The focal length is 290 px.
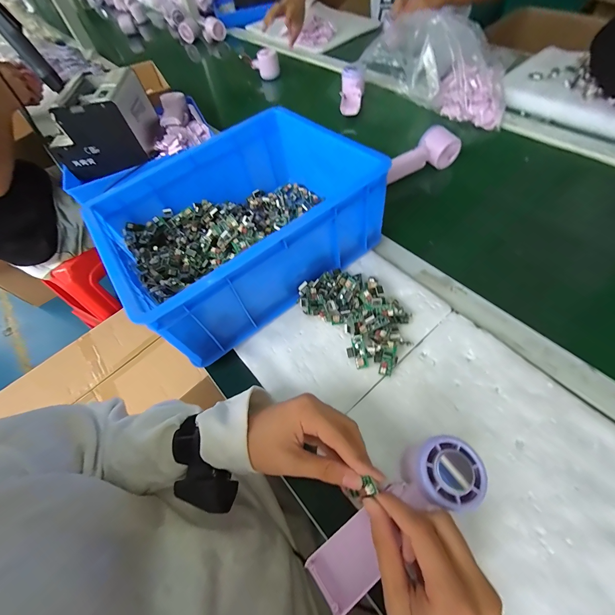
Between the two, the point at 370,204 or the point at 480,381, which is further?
the point at 370,204

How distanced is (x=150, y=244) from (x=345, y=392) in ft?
1.156

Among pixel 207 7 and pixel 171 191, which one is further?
pixel 207 7

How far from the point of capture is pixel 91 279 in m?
0.927

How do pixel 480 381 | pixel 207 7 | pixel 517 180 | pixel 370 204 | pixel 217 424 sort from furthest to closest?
pixel 207 7
pixel 517 180
pixel 370 204
pixel 480 381
pixel 217 424

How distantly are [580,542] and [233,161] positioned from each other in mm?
609

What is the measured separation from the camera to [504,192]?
0.538 metres

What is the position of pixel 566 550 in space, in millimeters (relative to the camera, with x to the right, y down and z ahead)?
(225, 211, 251)

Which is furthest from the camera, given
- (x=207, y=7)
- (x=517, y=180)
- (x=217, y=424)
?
(x=207, y=7)

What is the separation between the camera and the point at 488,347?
349 mm

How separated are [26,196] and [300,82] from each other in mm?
898

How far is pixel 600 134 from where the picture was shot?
529 millimetres

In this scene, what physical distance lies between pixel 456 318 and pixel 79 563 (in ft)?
1.394

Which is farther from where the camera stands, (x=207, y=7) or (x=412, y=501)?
(x=207, y=7)

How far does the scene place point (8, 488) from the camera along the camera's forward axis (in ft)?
0.641

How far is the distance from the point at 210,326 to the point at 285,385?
11.4 cm

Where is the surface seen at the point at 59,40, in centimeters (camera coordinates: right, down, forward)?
(-96.6, -104.4, 112.8)

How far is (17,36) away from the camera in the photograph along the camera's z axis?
51.6 centimetres

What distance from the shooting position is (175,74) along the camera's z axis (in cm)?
131.8

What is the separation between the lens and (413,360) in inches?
13.85

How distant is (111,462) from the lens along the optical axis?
0.306 meters

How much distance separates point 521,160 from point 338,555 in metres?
0.673

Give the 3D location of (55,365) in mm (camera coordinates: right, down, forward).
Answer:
(-775, 177, 890)
